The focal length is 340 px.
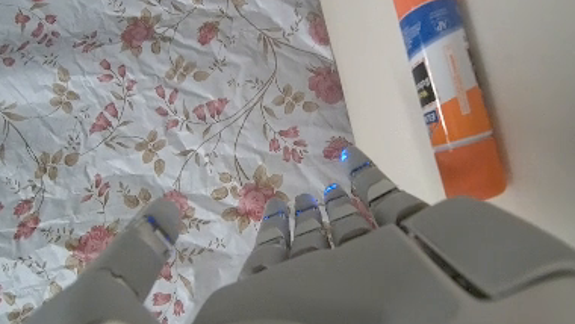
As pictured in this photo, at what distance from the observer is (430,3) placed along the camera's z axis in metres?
0.157

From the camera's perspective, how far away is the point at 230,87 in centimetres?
54.0

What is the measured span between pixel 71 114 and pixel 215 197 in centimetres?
27.1

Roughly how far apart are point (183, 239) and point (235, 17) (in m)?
0.345

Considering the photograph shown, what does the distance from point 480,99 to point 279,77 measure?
16.35 inches

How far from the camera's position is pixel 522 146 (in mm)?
143

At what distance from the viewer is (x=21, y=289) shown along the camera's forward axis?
490mm

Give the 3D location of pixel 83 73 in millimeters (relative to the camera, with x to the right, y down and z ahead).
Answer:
(-327, -131, 551)

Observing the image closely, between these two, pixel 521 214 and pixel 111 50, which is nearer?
pixel 521 214

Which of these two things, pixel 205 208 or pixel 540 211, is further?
pixel 205 208

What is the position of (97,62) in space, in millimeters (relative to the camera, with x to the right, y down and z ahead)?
(-306, -147, 552)

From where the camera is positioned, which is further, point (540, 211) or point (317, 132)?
point (317, 132)

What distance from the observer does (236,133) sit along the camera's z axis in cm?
52.2

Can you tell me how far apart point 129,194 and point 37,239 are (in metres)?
0.142

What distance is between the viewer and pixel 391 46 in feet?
0.843

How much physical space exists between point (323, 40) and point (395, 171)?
0.307 meters

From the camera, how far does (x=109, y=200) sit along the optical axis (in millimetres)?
512

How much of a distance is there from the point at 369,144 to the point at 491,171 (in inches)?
9.12

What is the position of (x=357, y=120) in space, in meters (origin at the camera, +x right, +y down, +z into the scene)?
(0.088, -0.047, 0.419)

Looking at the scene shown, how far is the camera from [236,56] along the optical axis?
1.815ft

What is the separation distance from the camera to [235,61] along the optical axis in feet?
1.808
